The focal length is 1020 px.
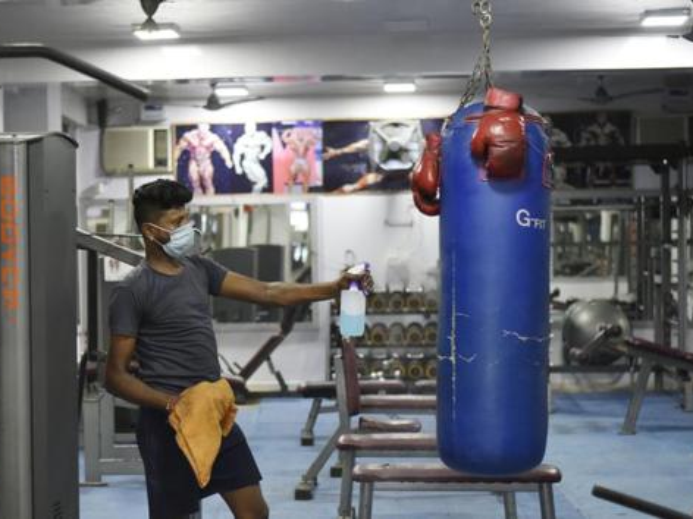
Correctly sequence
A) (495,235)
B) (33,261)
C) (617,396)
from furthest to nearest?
1. (617,396)
2. (495,235)
3. (33,261)

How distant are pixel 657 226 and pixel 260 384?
411 cm

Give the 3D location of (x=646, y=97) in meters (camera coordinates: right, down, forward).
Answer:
(2.97, -1.61, 10.18)

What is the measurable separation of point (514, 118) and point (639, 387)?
16.0ft

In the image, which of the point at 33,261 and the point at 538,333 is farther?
the point at 538,333

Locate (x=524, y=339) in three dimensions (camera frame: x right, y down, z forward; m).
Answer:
(0.56, 0.25, 3.21)

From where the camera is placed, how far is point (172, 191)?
11.2 feet

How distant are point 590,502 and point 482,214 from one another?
2.95 meters

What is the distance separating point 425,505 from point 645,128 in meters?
5.86

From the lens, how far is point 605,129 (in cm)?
1018

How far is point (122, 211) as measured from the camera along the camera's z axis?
946cm

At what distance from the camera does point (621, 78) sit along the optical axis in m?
9.86

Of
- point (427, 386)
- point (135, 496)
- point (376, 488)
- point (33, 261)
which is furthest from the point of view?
point (427, 386)

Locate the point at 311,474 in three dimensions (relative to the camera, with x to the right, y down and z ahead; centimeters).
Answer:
(-19, 120, 572)

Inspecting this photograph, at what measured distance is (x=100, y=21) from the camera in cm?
706

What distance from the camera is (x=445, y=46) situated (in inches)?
302

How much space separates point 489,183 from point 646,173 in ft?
24.6

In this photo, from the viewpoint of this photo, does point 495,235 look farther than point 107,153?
No

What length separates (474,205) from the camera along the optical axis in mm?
3176

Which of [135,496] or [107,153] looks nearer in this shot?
[135,496]

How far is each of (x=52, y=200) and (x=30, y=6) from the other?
4896 millimetres

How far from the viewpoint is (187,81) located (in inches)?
305

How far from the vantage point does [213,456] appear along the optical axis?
3243 millimetres
